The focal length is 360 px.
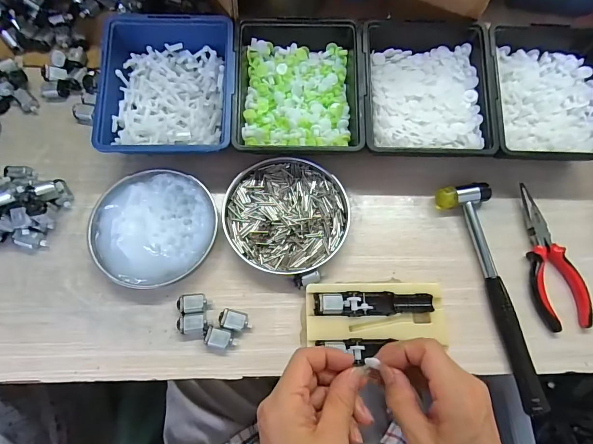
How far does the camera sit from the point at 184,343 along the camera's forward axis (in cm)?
35.0

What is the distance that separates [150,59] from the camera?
1.426 feet

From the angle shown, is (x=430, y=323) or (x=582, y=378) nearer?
(x=430, y=323)

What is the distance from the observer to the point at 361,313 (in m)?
0.356

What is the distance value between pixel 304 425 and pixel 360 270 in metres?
0.180

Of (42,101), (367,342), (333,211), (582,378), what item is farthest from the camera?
(582,378)

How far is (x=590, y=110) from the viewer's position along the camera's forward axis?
418mm

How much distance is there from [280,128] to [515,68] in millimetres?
297

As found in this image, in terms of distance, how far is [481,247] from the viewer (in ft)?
1.288

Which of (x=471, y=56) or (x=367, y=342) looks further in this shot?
(x=471, y=56)

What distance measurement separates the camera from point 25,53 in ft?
1.573

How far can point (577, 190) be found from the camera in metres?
0.439

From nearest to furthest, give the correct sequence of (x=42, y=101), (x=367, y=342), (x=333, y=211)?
(x=367, y=342)
(x=333, y=211)
(x=42, y=101)

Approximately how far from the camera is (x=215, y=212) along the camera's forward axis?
15.22 inches

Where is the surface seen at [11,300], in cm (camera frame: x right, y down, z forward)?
(-29.7, 8.2, 37.1)

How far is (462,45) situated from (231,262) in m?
0.376

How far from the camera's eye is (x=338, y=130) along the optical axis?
0.404 metres

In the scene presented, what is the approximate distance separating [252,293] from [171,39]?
0.322m

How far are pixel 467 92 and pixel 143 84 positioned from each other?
0.382 metres

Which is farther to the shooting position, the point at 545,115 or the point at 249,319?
the point at 545,115

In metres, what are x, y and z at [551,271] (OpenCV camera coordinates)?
(0.278, 0.054, 0.387)

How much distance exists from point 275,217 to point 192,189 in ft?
0.324

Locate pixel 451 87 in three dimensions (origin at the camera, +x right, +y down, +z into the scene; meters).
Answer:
(0.182, -0.159, 0.420)
